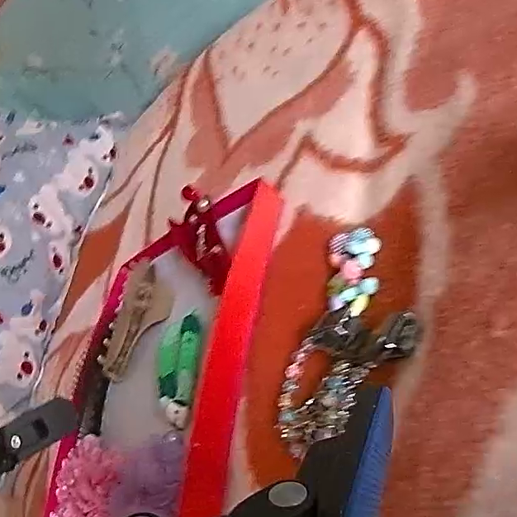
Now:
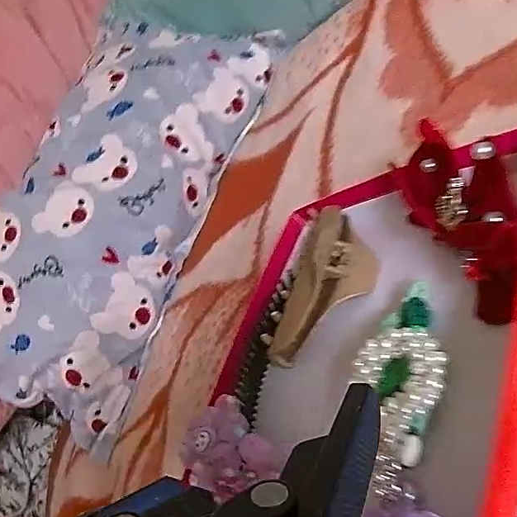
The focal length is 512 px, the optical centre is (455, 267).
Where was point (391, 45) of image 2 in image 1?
[195, 122]
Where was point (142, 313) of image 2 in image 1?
[26, 365]
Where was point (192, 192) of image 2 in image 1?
[57, 260]
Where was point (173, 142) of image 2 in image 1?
[39, 218]
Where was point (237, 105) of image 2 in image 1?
[88, 182]
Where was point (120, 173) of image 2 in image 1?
out of view
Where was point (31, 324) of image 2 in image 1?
out of view
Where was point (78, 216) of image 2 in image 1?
out of view
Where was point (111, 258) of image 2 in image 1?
out of view
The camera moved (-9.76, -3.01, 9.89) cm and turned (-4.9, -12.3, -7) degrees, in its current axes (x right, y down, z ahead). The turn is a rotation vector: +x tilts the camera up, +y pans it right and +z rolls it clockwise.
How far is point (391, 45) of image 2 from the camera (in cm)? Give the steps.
Match in image 1: (195, 122)
Lens distortion: too large to triangulate
Depth by eye ≈ 44.5 cm
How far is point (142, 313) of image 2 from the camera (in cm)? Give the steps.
Match in image 1: (26, 365)
Lens distortion: too large to triangulate
Depth by eye ≈ 46.6 cm
